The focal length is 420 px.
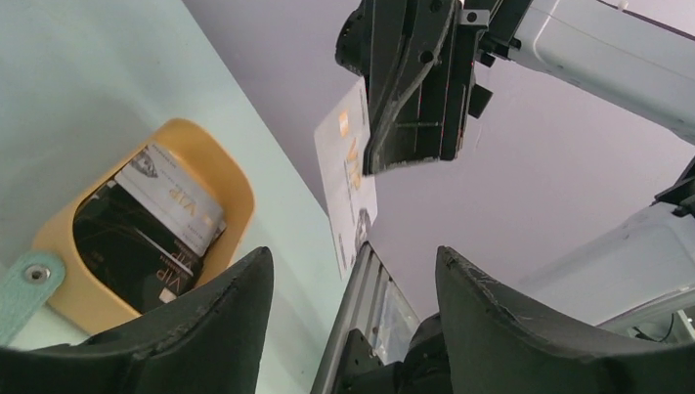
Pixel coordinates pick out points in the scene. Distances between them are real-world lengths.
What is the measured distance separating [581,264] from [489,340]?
292mm

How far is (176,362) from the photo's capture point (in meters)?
0.070

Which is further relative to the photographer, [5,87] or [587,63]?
[587,63]

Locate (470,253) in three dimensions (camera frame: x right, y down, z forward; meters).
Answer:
(0.202, 0.093, 0.680)

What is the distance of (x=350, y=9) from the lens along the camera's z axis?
1.879 ft

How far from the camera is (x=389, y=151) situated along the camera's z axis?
0.759 ft

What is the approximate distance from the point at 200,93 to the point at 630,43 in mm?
409

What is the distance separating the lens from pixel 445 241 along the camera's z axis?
0.680 meters

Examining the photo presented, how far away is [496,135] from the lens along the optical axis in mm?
605

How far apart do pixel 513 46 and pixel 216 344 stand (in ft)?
1.016

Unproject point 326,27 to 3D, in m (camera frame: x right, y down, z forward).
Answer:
(-0.028, -0.234, 0.588)

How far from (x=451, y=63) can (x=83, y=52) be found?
0.972 feet

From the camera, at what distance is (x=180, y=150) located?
1.183ft

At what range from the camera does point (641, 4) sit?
497 millimetres

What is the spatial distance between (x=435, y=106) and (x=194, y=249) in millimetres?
207

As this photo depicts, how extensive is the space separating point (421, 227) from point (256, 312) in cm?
57.4

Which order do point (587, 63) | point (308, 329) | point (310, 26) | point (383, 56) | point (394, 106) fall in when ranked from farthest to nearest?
point (310, 26) → point (308, 329) → point (587, 63) → point (383, 56) → point (394, 106)

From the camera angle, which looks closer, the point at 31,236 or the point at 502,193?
the point at 31,236

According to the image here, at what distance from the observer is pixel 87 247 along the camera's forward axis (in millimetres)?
247

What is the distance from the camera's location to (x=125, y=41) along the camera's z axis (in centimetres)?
40.6

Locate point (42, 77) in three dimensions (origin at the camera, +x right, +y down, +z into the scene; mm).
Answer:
(-216, -85, 303)

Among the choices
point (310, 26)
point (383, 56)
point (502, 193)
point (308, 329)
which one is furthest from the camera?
point (502, 193)

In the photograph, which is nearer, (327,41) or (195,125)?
(195,125)
